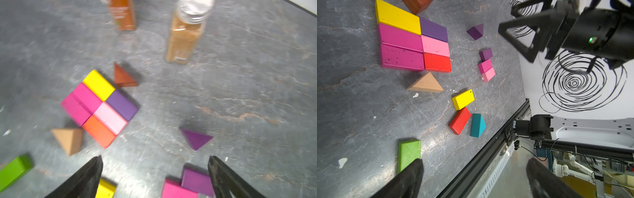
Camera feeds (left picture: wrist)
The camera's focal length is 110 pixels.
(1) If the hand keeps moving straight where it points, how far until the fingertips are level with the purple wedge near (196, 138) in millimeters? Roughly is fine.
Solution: 82 millimeters
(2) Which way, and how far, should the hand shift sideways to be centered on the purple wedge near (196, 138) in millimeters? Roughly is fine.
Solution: right: 72 millimeters
